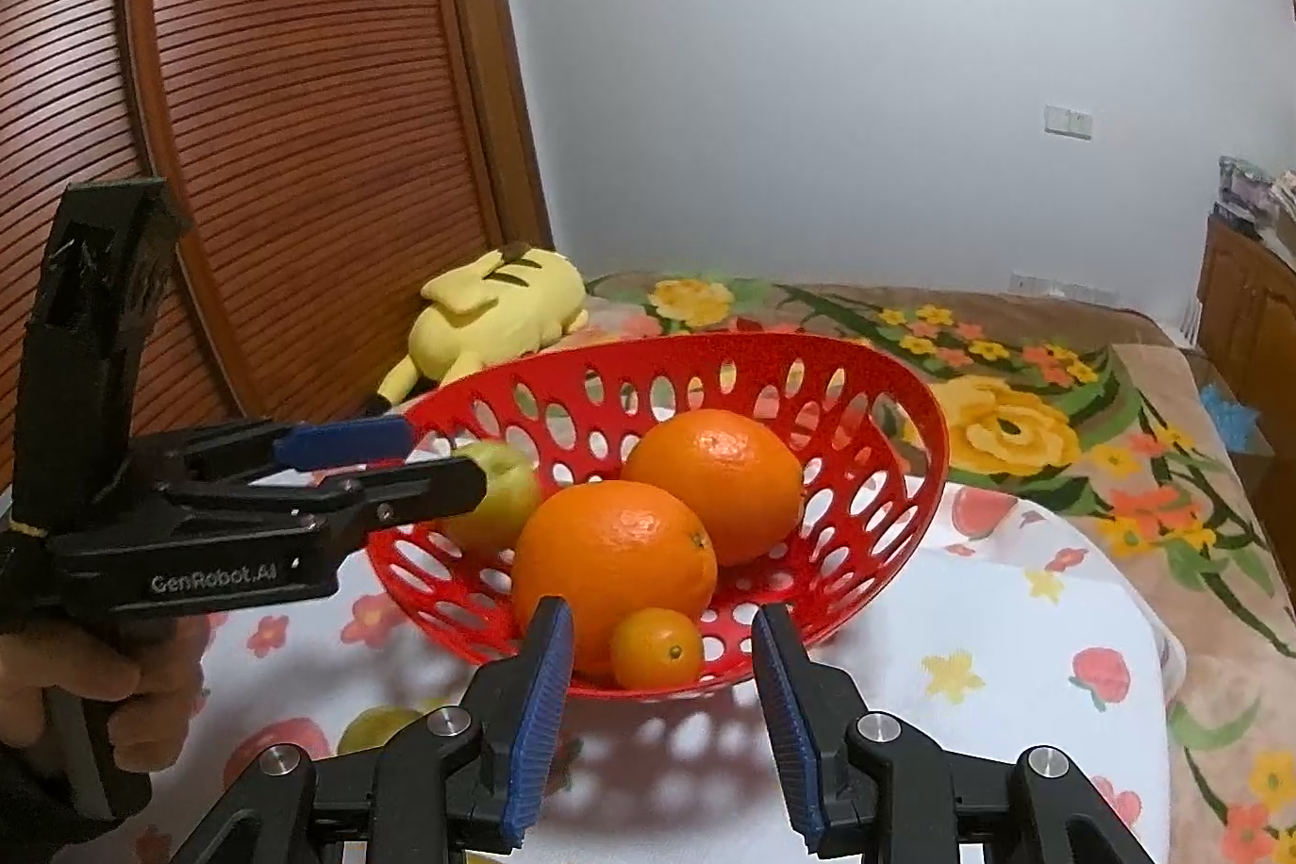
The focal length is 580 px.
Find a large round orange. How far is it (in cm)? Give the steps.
Position in the image: (616, 547)
Opposite edges: (517, 622), (693, 513)
Size in the image = sqrt((693 - 517)**2 + (622 - 513)**2) = 207 px
Real size ~ 8.2 cm
Depth = focal length * real size / size in the image = 580 * 8.2 / 207 = 23.0 cm
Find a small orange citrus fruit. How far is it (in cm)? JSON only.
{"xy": [657, 645], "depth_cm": 17.9}
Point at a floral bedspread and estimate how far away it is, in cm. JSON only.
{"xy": [1066, 415], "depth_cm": 80.3}
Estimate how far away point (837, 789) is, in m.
0.07
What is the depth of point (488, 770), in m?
0.07
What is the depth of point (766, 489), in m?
0.26
